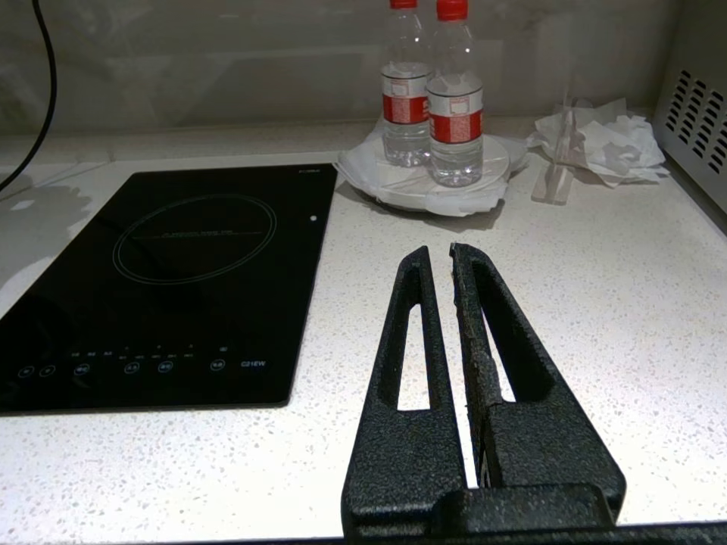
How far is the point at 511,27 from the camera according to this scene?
0.647m

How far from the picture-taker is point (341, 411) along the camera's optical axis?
0.387 metres

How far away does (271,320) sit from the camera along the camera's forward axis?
0.472m

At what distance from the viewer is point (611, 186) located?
0.606 metres

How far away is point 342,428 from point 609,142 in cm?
50.3

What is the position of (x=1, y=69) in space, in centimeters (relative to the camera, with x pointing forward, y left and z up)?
(74.1, 51.2, 28.9)

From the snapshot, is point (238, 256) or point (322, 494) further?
point (238, 256)

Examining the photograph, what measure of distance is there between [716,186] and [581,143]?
16.8 cm

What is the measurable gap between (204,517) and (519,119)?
0.654m

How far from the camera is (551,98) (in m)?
0.704

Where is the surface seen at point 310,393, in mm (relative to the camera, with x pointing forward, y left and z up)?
(404, 43, -100)

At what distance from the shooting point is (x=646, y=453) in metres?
0.329

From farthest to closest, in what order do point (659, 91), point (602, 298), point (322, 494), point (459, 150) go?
1. point (659, 91)
2. point (459, 150)
3. point (602, 298)
4. point (322, 494)

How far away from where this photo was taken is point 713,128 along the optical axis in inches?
20.48

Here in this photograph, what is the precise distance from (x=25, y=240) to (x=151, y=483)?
425 millimetres

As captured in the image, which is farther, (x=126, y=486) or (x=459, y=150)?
(x=459, y=150)

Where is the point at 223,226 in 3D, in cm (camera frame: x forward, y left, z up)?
(61.0, 16.9, 5.5)

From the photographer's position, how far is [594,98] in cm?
69.7

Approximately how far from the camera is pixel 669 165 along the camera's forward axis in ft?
2.060

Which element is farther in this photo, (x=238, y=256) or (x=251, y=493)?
(x=238, y=256)

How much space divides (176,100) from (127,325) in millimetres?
408

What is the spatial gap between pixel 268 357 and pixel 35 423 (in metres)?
0.185

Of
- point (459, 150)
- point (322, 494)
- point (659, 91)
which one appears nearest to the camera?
point (322, 494)
